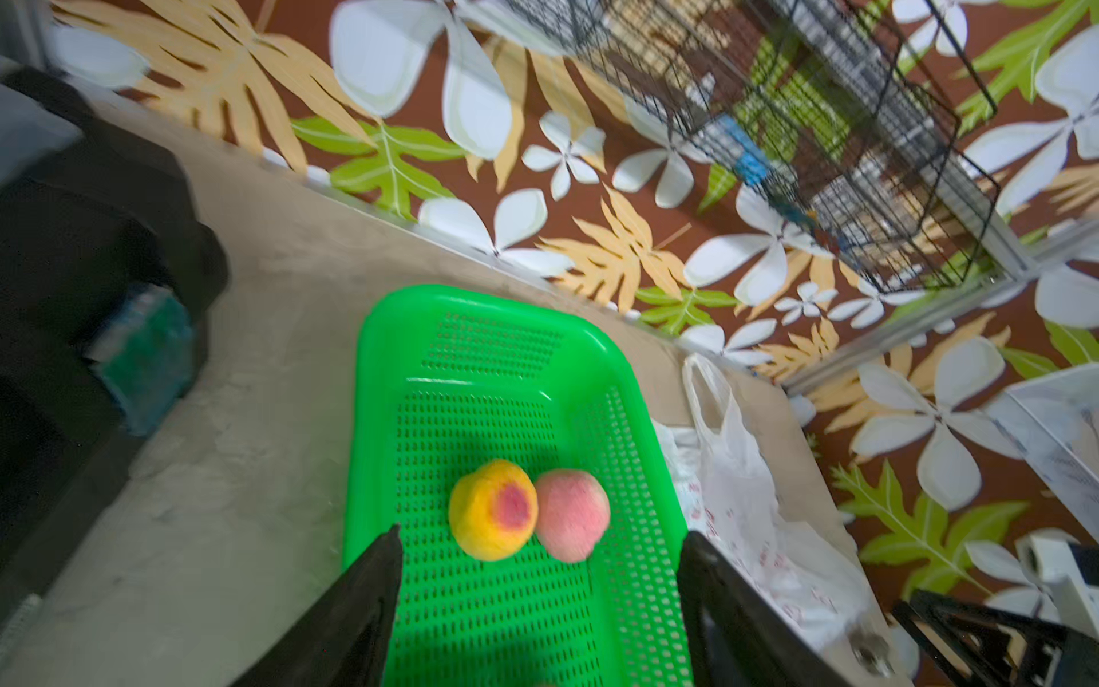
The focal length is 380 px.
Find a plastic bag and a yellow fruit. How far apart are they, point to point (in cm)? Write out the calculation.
Plastic bag: pixel (814, 588), depth ≈ 41.5 cm
Yellow fruit: pixel (494, 499), depth ≈ 28.7 cm
Offset across the image ≈ 35.8 cm
Depth offset = 41.5 - 28.7 = 12.8 cm
Distance = √(offset across the image² + depth offset²) = √(35.8² + 12.8²) = 38.0 cm
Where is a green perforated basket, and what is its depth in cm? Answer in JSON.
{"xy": [490, 378], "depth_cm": 41.0}
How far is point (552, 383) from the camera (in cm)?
44.0
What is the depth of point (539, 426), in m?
0.423
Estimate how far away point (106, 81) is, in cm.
38.2
